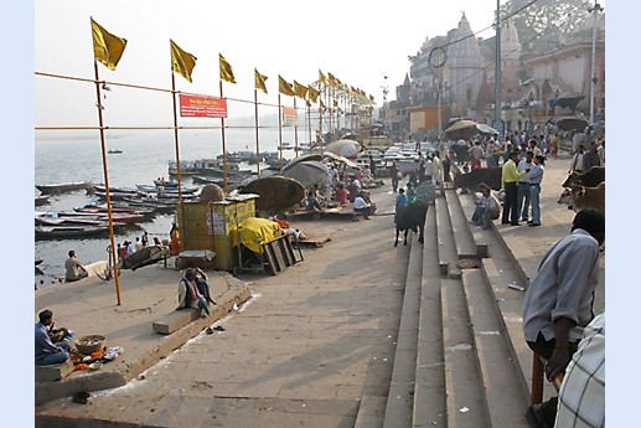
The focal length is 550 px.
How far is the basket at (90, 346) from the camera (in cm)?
664.8
